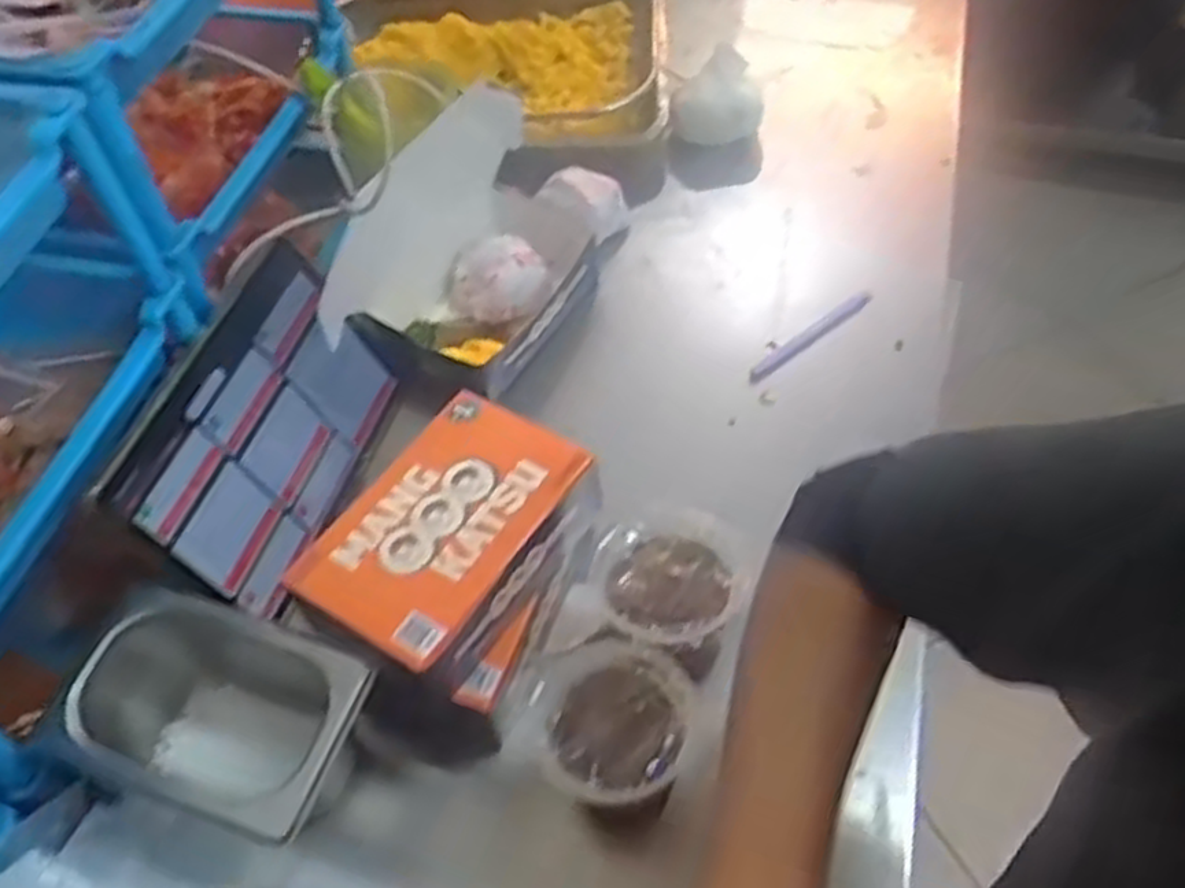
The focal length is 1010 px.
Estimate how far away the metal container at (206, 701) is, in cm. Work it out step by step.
Endpoints: (80, 666), (337, 762)
Actual size ≈ 16.4 cm
Size in pixels = √((337 − 80)² + (762 − 666)²) = 274 px
Distance from the camera = focal length × actual size / size in pixels = 1010 × 16.4 / 274 = 60.5 cm
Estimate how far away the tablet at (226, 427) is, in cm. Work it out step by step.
Endpoints: (311, 264), (136, 529)
Actual size ≈ 22.4 cm
Size in pixels = √((311 − 136)² + (529 − 264)²) = 318 px
Distance from the camera = focal length × actual size / size in pixels = 1010 × 22.4 / 318 = 71.1 cm
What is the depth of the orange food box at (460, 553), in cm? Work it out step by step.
Endpoints: (539, 424), (385, 657)
Actual size ≈ 17.3 cm
Size in pixels = √((539 − 385)² + (657 − 424)²) = 279 px
Distance from the camera = focal length × actual size / size in pixels = 1010 × 17.3 / 279 = 62.6 cm
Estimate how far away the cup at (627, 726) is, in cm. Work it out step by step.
Endpoints: (616, 639), (616, 811)
Actual size ≈ 9.3 cm
Size in pixels = 811 − 639 = 172 px
Distance from the camera = focal length × actual size / size in pixels = 1010 × 9.3 / 172 = 54.6 cm
